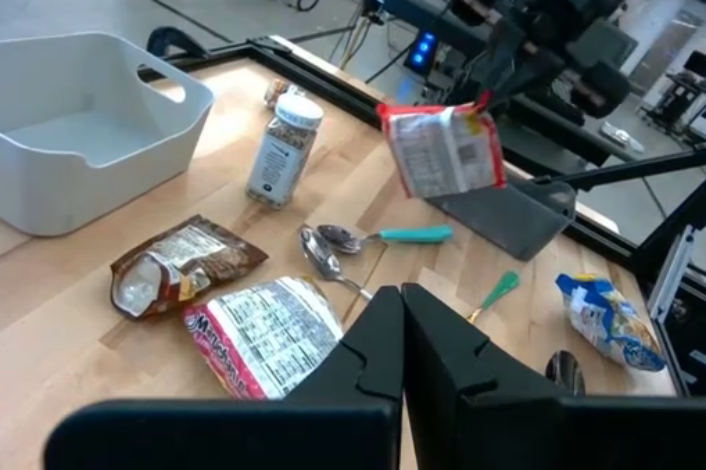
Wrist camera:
Prompt: Going by the photo, to move the white bin seen at <52, 137> to where the brown packet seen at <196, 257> is, would you go right or left?
Response: right

Prompt: Is the gripper's fingertip position short of the brown packet after moving 40 cm forward?
Response: no

Prompt: Answer up or down. In the frame, which way is the white bin seen at <52, 137> from the brown packet?
Response: up

